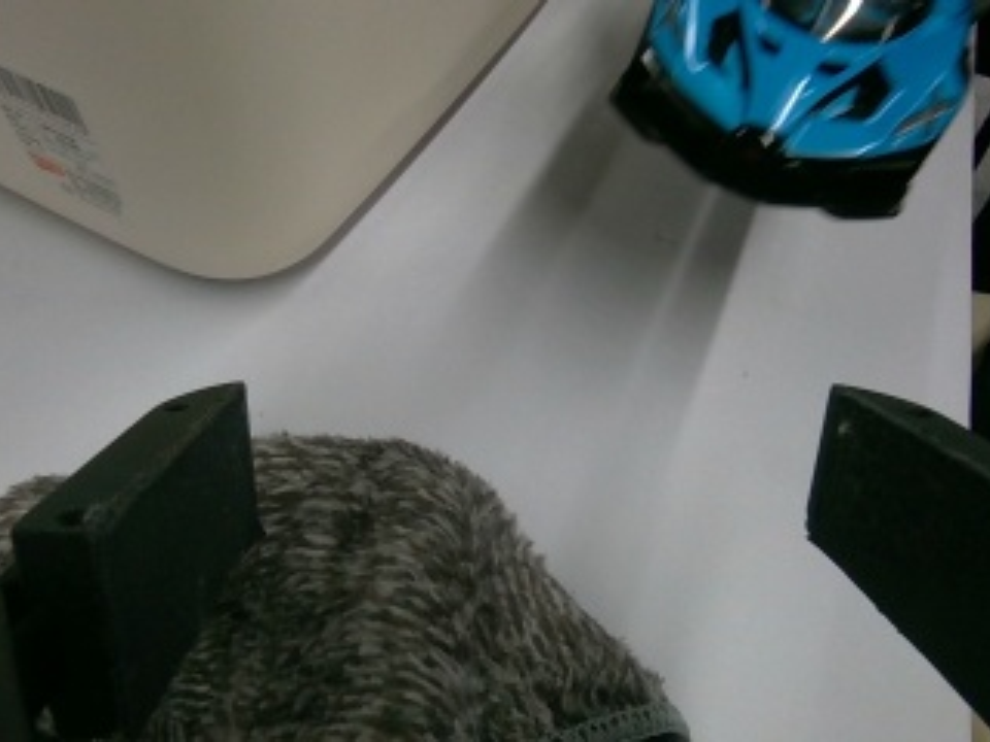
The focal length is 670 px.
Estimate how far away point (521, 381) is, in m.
0.19
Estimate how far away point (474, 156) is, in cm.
23.3
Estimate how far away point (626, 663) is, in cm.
12.6
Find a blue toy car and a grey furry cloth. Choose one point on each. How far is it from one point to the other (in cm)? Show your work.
Blue toy car: at (799, 94), depth ≈ 14.3 cm
Grey furry cloth: at (397, 629), depth ≈ 9.4 cm
Offset in the image plane ≈ 12.5 cm
Depth offset = 14.3 − 9.4 = 4.9 cm
Distance = √(offset in the image plane² + depth offset²) = √(12.5² + 4.9²) = 13.4 cm
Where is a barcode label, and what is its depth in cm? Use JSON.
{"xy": [10, 85], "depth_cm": 13.9}
